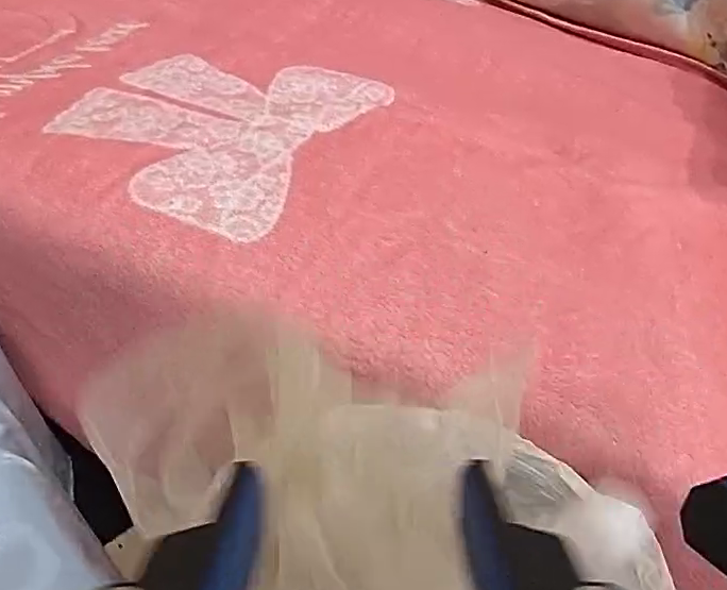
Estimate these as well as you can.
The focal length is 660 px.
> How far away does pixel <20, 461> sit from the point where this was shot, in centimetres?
30.7 cm
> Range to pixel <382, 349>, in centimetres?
36.3 cm
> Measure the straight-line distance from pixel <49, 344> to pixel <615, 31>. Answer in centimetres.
79.3 cm
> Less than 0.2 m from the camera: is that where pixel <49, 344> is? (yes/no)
no
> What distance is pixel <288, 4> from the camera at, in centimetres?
70.4 cm
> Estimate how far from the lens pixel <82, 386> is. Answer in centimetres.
46.6 cm
